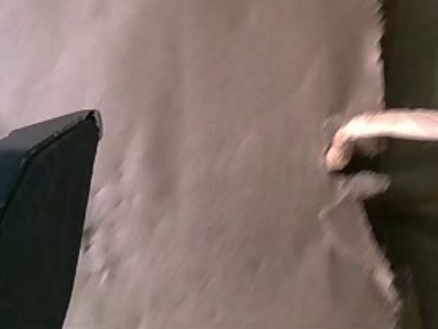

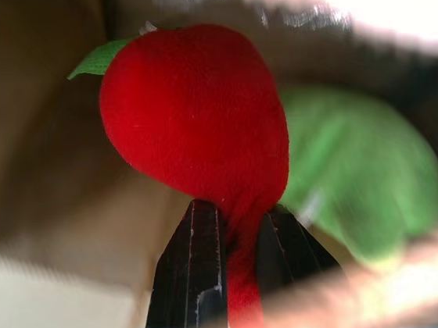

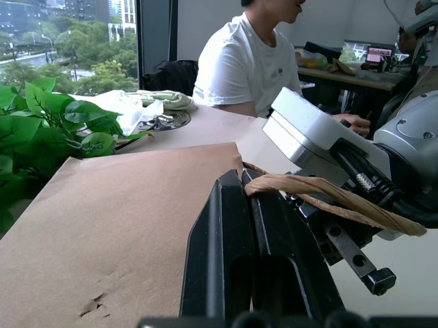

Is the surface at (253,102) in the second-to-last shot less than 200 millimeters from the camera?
yes
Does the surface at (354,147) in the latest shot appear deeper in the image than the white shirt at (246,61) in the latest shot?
no
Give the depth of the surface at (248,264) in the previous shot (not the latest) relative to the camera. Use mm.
90
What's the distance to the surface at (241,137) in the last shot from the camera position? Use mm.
597
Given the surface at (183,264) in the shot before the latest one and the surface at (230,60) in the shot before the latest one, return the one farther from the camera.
surface at (230,60) in the shot before the latest one
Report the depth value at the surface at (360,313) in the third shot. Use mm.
210
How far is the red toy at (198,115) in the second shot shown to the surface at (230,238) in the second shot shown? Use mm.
35
